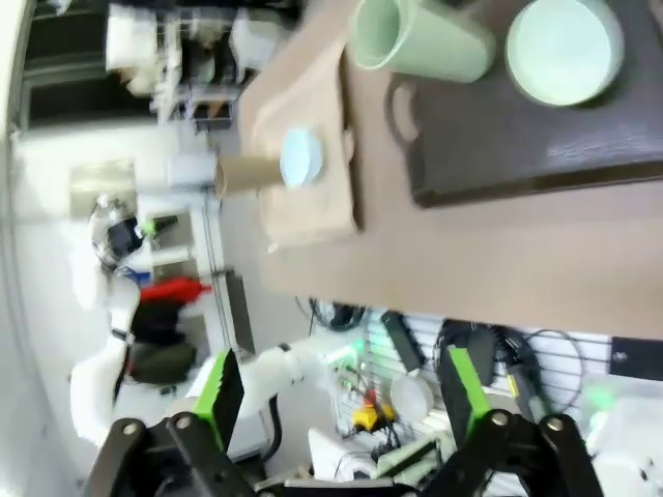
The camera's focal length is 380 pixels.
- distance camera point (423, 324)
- 80.0 cm.
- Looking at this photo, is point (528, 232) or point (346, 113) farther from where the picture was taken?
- Point (346, 113).
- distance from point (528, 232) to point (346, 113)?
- 39.8 cm.
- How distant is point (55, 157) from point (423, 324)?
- 425.5 cm.
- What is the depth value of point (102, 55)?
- 334.2 cm.
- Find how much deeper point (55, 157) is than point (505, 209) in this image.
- 282.6 cm.
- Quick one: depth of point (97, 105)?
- 343.4 cm.
